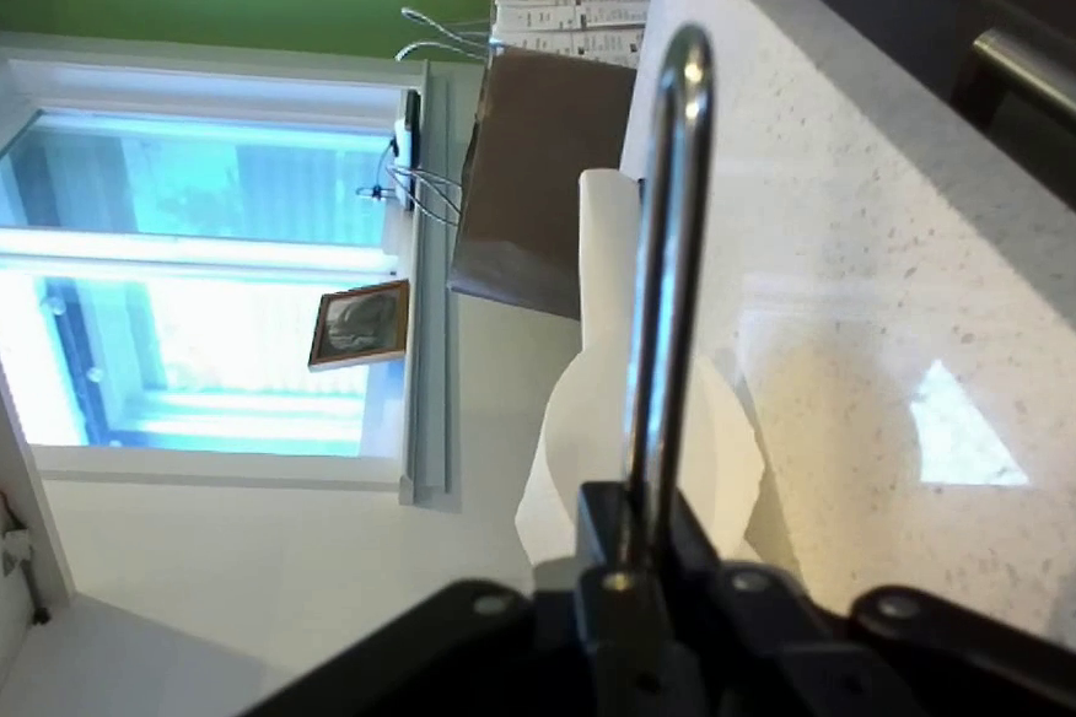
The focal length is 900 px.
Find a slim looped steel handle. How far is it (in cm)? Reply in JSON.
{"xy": [681, 145], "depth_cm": 13.6}
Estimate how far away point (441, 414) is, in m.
1.19
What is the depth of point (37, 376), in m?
1.69
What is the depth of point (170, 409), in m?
1.74
